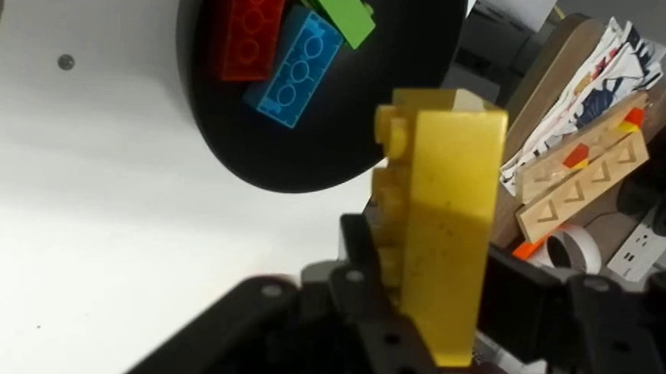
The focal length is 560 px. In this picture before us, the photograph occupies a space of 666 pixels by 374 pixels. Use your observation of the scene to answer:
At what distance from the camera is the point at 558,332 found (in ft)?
0.328

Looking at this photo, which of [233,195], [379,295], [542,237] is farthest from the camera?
[542,237]

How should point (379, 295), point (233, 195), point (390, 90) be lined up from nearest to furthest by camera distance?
point (379, 295) → point (390, 90) → point (233, 195)

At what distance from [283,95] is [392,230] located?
0.220m

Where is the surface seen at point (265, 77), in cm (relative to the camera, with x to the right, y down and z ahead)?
(-3.9, -6.2, 32.2)

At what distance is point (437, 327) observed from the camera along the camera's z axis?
5.29 inches

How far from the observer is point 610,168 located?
75.0 cm

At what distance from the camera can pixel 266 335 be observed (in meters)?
0.110

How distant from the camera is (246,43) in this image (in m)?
0.308

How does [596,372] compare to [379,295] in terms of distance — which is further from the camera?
[379,295]

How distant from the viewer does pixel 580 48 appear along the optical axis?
26.81 inches

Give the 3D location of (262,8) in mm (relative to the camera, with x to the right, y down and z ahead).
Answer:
(-38, -95, 306)

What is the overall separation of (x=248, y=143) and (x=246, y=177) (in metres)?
0.029

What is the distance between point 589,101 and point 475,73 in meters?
0.445

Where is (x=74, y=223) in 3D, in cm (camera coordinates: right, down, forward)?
(-16.0, 2.2, 34.0)

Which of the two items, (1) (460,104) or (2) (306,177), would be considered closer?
(1) (460,104)

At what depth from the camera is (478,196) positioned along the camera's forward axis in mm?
128

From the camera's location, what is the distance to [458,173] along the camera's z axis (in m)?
0.126

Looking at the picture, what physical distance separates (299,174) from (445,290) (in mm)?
214

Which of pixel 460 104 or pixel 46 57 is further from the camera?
pixel 46 57

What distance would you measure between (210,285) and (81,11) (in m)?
0.226

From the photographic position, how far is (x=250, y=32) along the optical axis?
30.4 centimetres

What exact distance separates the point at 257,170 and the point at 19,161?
0.427 feet
